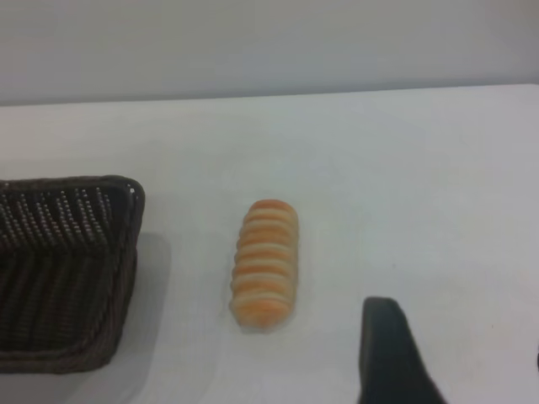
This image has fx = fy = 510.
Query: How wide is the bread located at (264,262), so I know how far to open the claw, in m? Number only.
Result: 0.064
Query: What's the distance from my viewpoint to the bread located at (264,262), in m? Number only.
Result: 0.495
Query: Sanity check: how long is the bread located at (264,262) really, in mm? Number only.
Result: 138
